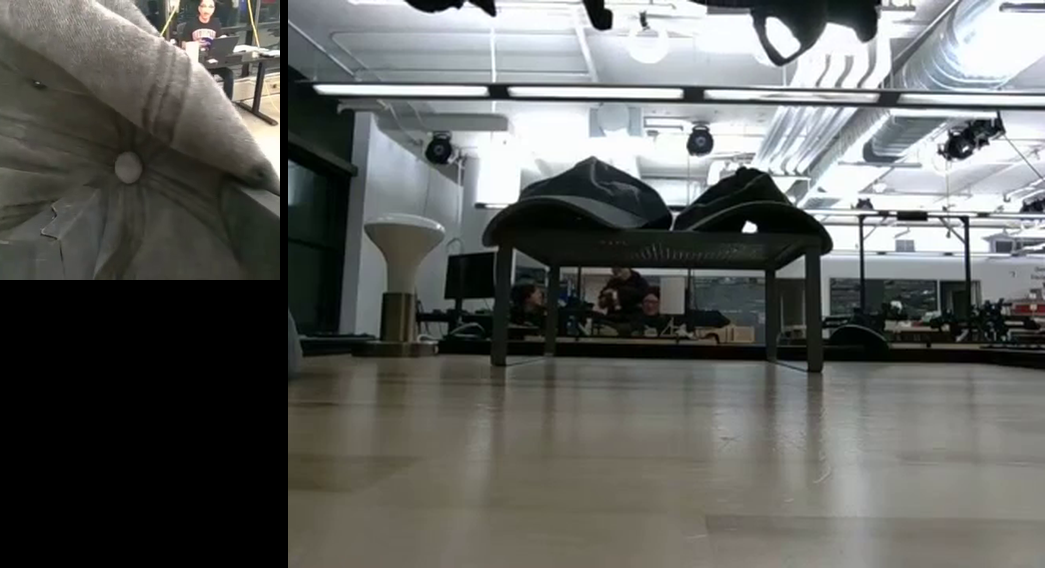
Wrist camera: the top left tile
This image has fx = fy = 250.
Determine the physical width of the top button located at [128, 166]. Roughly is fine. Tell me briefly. Best guess: 12 mm.
